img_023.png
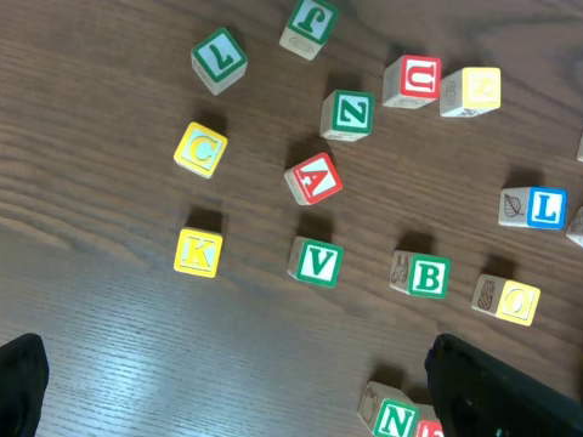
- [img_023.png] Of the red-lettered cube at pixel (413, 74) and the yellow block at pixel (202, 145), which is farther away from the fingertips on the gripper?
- the red-lettered cube
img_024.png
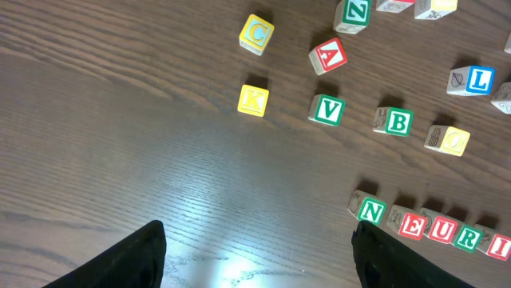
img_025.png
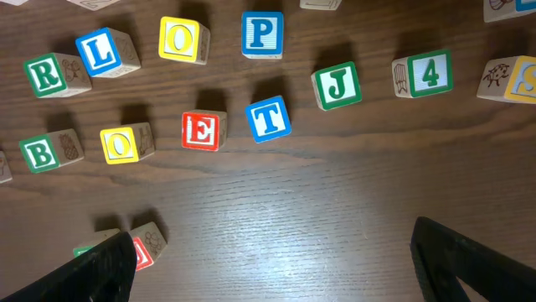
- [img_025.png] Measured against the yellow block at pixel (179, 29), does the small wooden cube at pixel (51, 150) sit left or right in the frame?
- left
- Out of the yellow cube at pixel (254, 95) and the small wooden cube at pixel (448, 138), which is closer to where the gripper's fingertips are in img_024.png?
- the yellow cube
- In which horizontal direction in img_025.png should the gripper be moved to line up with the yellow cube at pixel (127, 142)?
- left
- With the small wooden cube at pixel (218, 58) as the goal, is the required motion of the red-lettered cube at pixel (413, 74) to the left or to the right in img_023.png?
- left
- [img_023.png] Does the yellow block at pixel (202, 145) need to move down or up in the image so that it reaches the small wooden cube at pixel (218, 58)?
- up
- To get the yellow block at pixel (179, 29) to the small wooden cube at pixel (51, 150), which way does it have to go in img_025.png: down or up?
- down
